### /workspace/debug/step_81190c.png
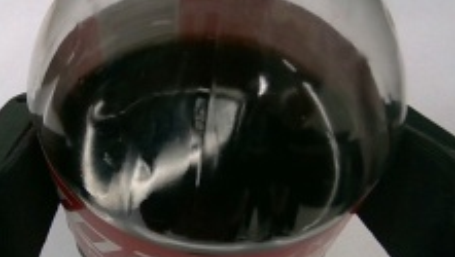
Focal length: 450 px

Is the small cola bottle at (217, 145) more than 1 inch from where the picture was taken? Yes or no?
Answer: Yes.
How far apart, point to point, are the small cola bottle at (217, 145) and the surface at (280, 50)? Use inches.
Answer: 0.7 inches.
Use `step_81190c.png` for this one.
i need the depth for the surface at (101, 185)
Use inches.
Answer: 2.7 inches.
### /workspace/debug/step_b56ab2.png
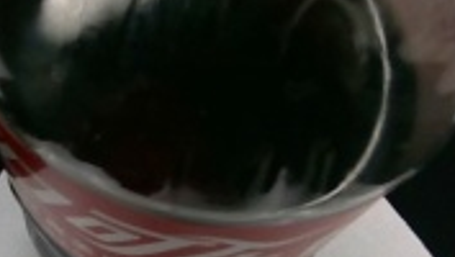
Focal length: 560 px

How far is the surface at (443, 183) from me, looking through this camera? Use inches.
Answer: 3.7 inches.
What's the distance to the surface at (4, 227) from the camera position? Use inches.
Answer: 5.6 inches.
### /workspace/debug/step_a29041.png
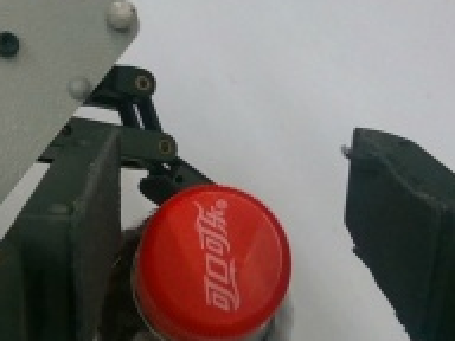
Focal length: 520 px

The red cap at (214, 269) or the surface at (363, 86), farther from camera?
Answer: The surface at (363, 86).
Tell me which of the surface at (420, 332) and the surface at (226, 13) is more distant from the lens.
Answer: The surface at (226, 13).
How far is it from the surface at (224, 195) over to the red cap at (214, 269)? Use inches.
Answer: 0.6 inches.
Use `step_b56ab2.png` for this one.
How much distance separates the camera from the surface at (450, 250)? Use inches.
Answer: 3.7 inches.
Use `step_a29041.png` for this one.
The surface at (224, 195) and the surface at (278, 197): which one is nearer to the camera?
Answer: The surface at (224, 195).
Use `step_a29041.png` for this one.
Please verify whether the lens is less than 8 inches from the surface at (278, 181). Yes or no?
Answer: No.
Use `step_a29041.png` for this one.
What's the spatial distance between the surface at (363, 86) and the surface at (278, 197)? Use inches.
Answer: 4.2 inches.
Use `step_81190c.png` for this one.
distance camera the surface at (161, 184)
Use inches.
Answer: 2.6 inches.
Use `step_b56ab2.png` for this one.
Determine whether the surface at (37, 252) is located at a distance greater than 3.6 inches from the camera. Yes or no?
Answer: Yes.
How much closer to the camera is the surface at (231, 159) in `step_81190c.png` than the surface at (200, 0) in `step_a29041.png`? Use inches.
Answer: 12.3 inches.
